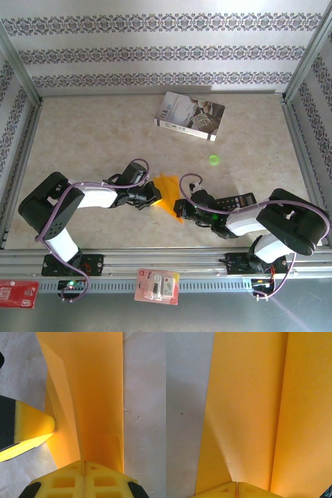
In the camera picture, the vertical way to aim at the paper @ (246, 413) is up.
